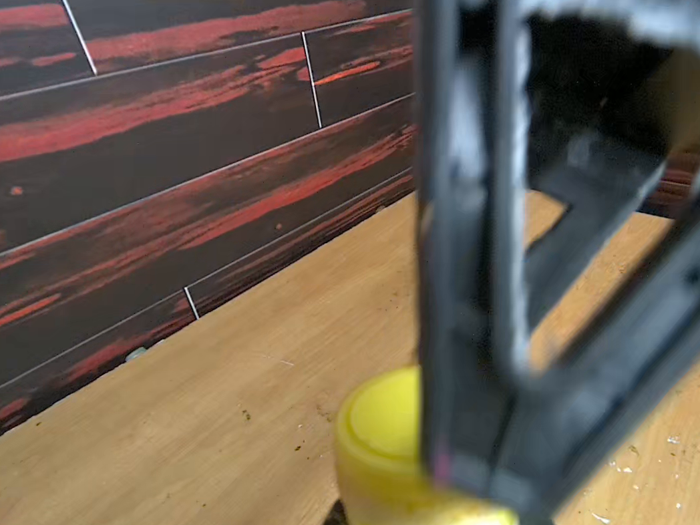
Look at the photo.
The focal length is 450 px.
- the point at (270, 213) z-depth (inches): 23.8
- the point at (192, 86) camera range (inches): 19.6
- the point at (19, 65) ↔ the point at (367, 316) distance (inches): 14.2
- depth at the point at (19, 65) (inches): 16.2
